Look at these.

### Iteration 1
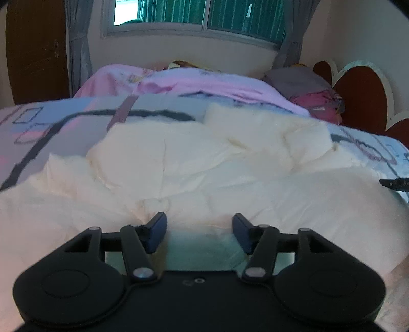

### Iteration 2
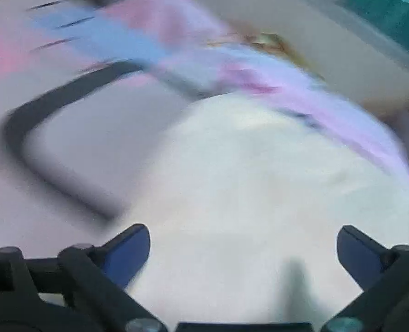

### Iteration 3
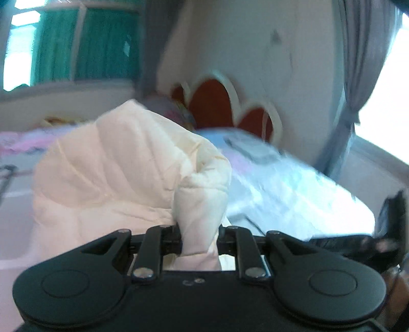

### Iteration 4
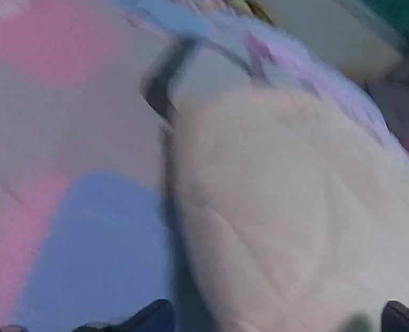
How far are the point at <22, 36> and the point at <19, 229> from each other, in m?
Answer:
Approx. 0.168 m.
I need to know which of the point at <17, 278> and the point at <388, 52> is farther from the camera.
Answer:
The point at <388, 52>.
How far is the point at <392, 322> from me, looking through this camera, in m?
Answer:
Approx. 0.114 m.
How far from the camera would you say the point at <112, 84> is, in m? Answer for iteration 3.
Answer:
Approx. 1.600 m.
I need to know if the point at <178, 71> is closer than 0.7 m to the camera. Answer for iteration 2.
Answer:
Yes.
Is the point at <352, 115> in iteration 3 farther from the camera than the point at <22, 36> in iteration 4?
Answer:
Yes.
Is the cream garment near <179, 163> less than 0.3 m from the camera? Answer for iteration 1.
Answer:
Yes.
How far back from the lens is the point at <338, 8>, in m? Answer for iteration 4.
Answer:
Approx. 1.782 m.
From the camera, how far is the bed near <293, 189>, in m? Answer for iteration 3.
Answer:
Approx. 0.621 m.
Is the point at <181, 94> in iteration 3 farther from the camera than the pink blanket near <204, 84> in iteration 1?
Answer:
Yes.
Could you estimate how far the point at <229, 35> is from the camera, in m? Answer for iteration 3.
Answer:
Approx. 1.321 m.
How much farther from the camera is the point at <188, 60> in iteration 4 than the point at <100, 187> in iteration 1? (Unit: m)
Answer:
0.283 m.
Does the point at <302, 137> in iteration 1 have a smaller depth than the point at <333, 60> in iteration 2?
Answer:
Yes.
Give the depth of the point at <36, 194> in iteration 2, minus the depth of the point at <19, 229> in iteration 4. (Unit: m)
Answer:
0.051 m.
